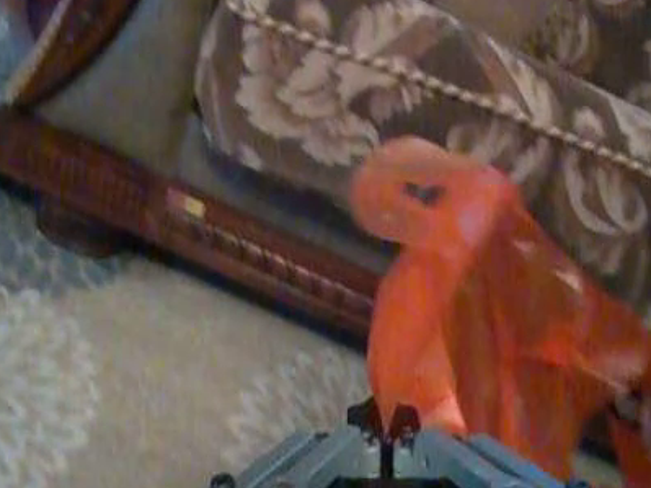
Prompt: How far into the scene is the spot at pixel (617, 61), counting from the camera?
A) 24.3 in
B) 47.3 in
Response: B

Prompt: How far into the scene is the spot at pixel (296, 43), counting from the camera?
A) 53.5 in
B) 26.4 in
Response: B

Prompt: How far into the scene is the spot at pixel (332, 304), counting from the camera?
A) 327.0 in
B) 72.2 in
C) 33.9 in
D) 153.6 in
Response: C

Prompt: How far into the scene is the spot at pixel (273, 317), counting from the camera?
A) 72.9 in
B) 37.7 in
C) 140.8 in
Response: B

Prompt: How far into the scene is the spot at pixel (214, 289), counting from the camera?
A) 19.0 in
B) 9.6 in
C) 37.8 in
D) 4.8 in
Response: C

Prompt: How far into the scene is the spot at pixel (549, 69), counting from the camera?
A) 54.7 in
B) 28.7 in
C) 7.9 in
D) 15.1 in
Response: B

